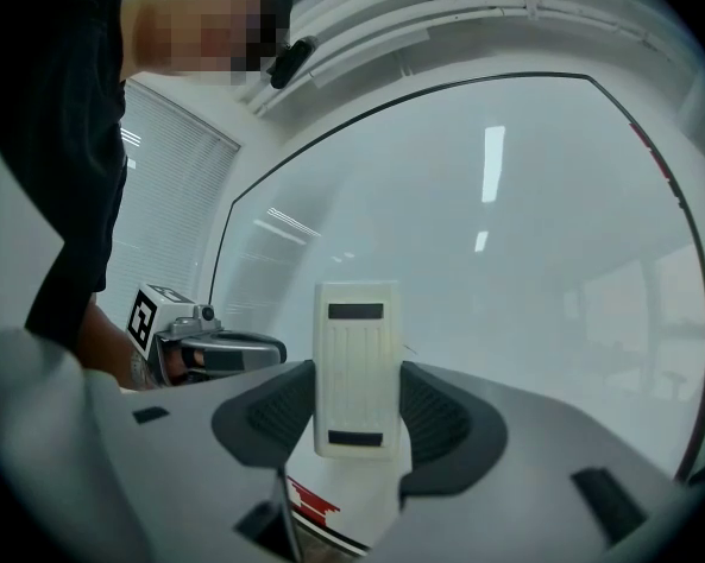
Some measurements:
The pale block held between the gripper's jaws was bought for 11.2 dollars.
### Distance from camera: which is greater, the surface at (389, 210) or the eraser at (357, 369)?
surface at (389, 210)

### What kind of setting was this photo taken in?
It was taken indoors, in a bright room with white walls.

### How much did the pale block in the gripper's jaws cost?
The pale block cost 11.2 dollars.

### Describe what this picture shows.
A gripper holds a pale rectangular block with two dark strips in front of a large glossy whiteboard, while a person in dark clothing stands at the left with another gripper-like device.

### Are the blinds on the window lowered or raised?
The blinds are lowered over the window.

